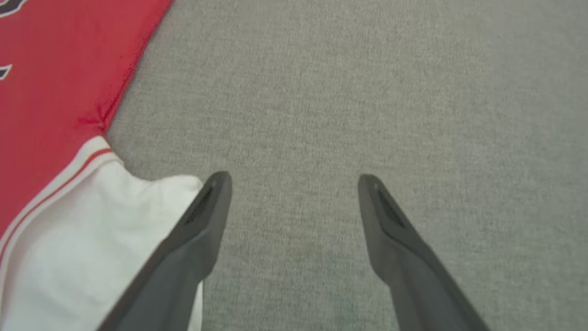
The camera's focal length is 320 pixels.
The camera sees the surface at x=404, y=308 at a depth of 0.074m.
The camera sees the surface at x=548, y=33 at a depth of 0.239m.
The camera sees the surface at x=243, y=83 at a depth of 0.191m.
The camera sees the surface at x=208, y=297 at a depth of 0.142m.
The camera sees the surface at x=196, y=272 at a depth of 0.079m.
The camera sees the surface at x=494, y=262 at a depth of 0.157m.
